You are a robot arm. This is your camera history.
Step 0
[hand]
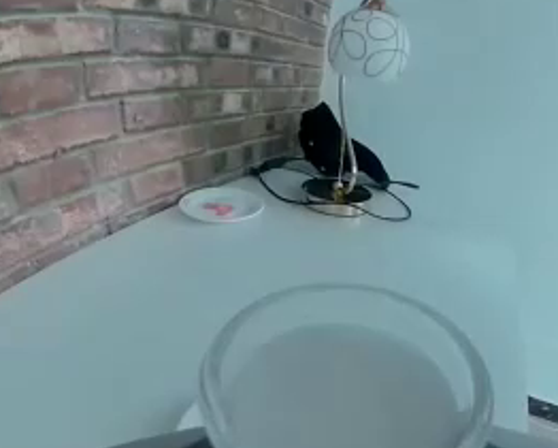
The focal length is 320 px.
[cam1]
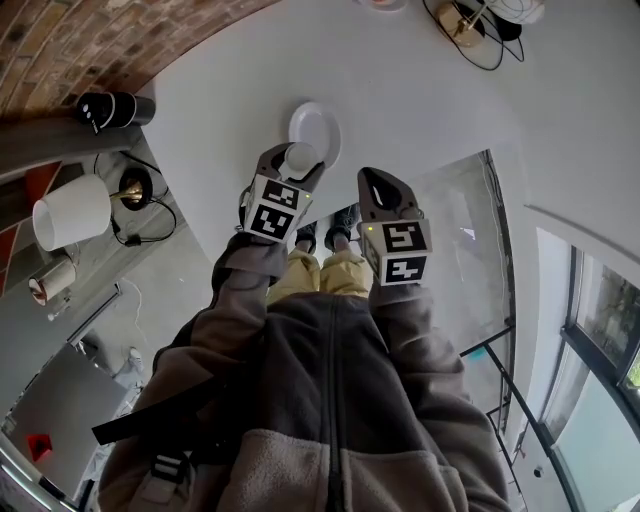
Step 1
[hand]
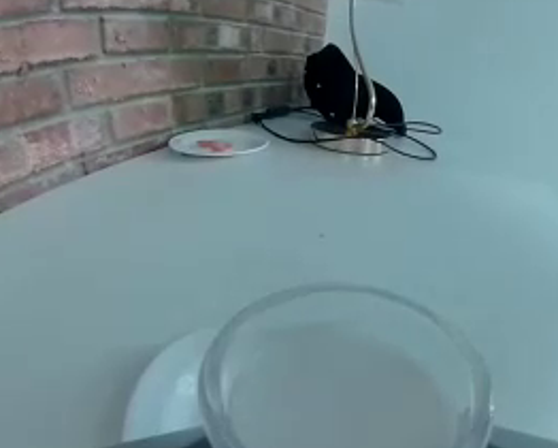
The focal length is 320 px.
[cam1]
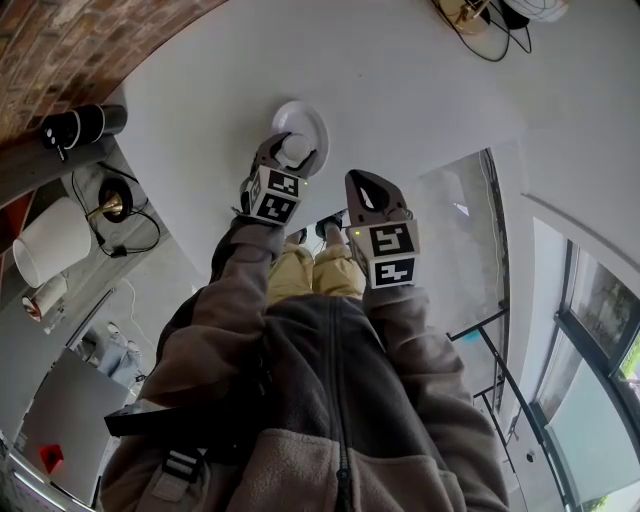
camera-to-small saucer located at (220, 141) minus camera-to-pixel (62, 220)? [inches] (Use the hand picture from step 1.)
Around 8.3 inches.
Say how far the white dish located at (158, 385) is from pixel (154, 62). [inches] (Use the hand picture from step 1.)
Around 18.2 inches.
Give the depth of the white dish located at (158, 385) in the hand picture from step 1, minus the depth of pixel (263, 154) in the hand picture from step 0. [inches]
-26.4 inches.
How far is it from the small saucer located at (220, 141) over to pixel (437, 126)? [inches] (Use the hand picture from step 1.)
Around 22.1 inches.
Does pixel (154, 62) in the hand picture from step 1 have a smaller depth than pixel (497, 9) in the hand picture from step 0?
Yep.
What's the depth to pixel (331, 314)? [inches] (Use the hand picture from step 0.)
Around 2.7 inches.
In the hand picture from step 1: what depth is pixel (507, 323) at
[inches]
Around 7.0 inches.
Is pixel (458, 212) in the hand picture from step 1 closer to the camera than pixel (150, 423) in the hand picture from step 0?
Nope.
